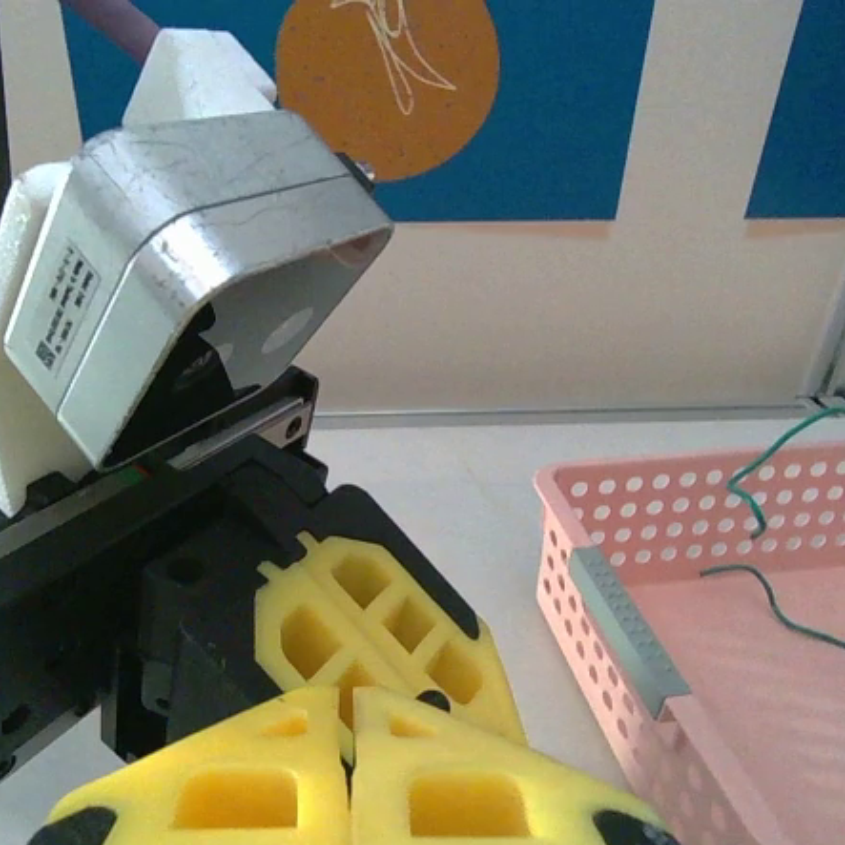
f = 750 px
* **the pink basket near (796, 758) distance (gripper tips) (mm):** 311
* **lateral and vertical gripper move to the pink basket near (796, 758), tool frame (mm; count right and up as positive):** 192, -185
